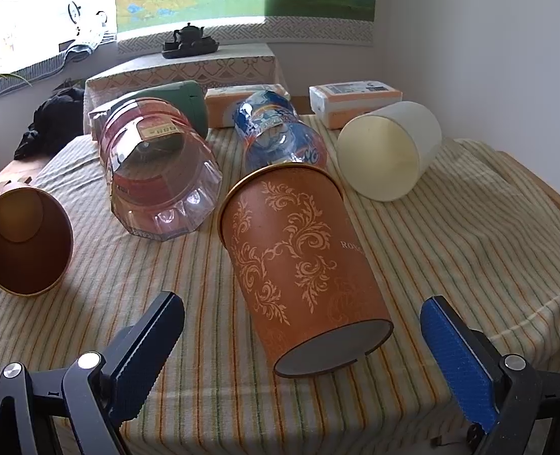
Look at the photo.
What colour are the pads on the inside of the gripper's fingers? Blue
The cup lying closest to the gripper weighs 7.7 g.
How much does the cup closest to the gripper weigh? 7.7 g
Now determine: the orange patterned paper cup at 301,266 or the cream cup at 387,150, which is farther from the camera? cream cup
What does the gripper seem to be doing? It seems to be reaching for an object lying between its jaws.
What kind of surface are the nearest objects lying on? A striped tablecloth
